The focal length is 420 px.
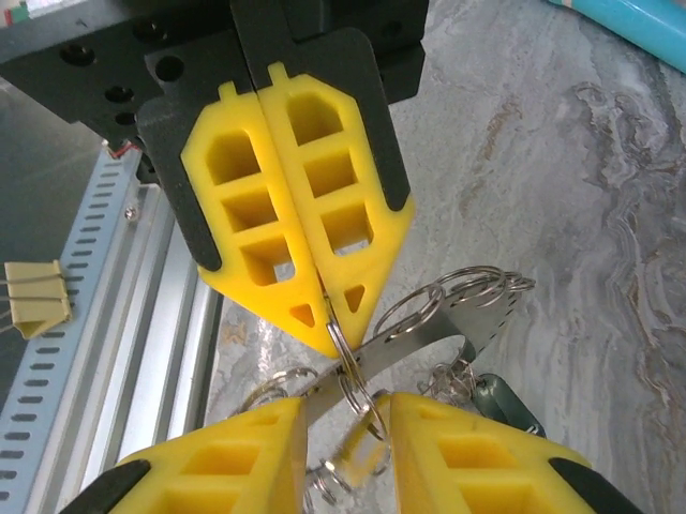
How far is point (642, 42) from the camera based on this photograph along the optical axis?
1.071ft

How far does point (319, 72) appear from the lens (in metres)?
0.088

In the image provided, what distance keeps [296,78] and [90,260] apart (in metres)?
0.297

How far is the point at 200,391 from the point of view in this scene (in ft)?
0.855

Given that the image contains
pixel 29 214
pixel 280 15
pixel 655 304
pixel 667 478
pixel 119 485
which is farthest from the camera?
pixel 29 214

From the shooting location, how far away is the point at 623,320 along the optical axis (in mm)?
243

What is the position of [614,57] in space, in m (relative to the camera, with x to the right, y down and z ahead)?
(0.223, -0.165, 0.341)

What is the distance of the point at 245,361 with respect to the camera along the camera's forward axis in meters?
0.264

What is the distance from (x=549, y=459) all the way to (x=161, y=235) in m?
0.314

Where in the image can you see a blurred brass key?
(366, 451)

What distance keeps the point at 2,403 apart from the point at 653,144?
0.481 m

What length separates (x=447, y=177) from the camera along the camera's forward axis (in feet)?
1.011

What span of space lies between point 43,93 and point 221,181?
4.6 cm

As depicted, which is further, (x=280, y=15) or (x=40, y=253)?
(x=40, y=253)

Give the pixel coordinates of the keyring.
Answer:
[348,364]

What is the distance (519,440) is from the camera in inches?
2.71

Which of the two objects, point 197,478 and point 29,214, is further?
point 29,214

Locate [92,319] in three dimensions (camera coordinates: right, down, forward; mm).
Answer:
(-178, 44, 293)

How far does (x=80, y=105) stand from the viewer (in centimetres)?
10.2
